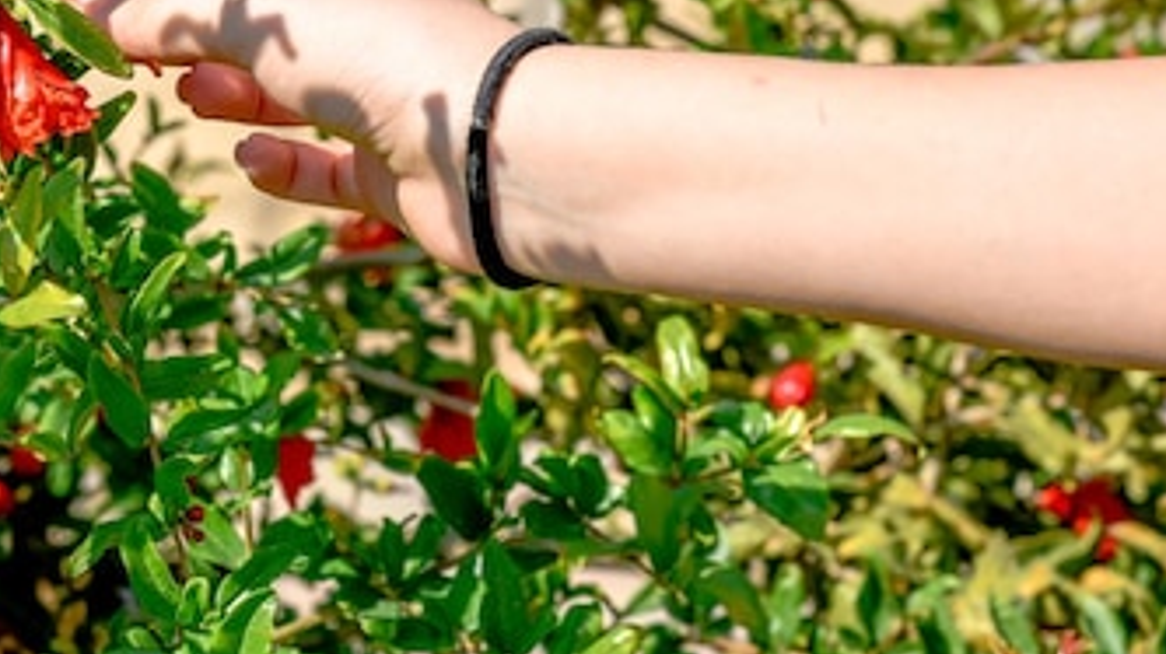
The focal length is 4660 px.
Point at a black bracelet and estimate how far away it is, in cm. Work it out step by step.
Pixel: (477, 155)
Edges: (488, 278), (512, 36)
Size in pixels = √((512 - 488)² + (278 - 36)²) = 243 px
Real size ≈ 6.1 cm
Distance from the camera = focal length × real size / size in pixels = 4660 × 6.1 / 243 = 117.0 cm
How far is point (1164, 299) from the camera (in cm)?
111.8
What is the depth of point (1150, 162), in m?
1.12
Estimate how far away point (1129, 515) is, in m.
1.51
